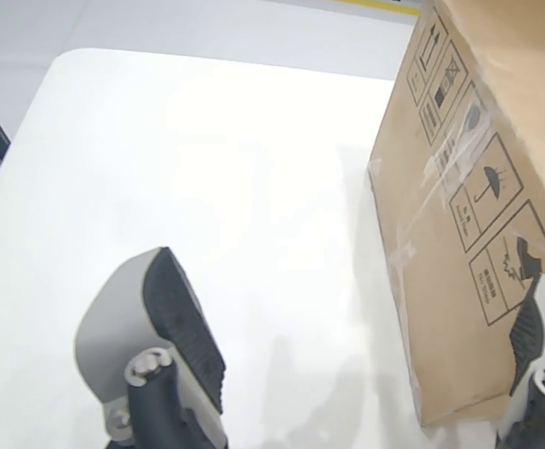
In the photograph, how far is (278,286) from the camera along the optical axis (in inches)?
10.40

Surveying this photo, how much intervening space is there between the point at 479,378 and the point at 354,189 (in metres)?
0.210

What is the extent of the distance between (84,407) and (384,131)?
28.0cm

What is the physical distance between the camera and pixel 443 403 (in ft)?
0.574

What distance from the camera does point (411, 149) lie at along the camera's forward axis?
237 mm

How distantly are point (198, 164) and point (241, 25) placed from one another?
5.548 ft

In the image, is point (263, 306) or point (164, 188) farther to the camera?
point (164, 188)

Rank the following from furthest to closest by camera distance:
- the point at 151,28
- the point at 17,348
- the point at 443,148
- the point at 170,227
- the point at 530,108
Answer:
the point at 151,28, the point at 170,227, the point at 17,348, the point at 443,148, the point at 530,108

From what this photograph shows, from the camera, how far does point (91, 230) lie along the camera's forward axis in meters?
0.284

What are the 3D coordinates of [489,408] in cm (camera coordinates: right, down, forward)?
(10.0, 8.7, 14.5)

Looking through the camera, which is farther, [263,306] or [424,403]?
[263,306]

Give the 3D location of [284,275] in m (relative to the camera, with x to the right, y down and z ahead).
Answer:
(0.009, 0.037, 0.270)

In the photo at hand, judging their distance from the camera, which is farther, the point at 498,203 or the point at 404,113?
the point at 404,113

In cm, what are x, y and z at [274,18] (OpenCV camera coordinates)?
(0.8, -100.1, 186.1)

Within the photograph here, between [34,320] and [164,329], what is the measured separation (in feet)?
0.653

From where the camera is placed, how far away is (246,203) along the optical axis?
12.14 inches

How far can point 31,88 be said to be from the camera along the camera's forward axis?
1398 mm

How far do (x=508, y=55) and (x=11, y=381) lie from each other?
0.317 m

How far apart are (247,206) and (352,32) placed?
6.188 ft

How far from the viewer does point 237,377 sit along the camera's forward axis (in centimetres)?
22.5

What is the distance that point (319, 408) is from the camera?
21.3cm

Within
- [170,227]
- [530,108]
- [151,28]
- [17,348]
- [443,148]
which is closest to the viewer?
[530,108]

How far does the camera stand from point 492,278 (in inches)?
5.45
